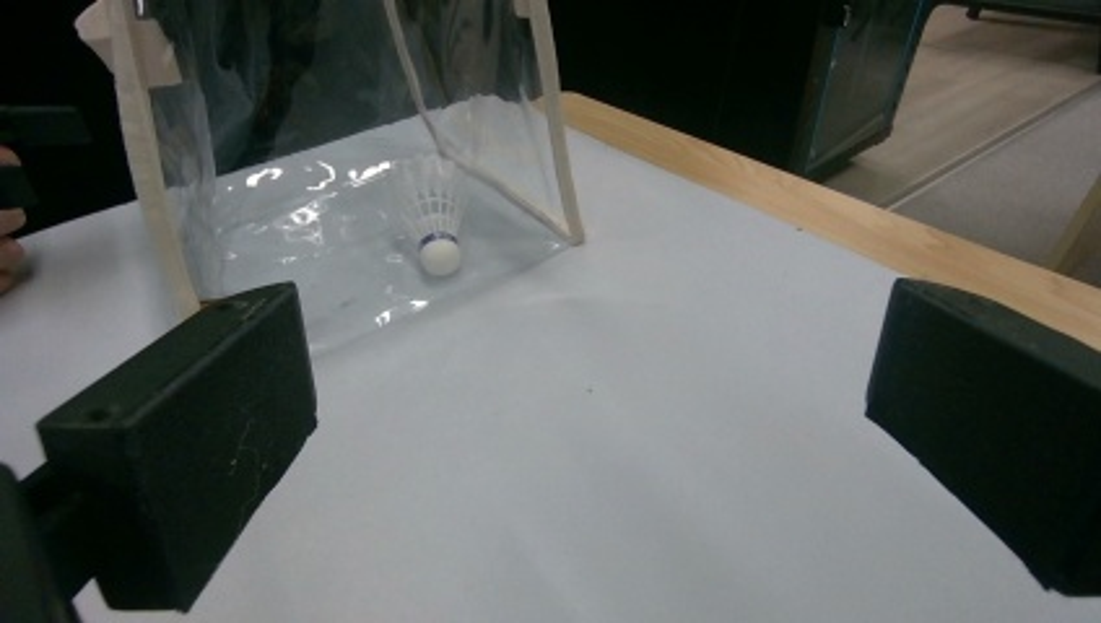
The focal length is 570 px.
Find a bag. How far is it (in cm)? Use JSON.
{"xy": [346, 136], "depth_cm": 48.3}
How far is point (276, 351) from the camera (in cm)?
7.8
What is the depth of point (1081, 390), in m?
0.062
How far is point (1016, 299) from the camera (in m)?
0.337
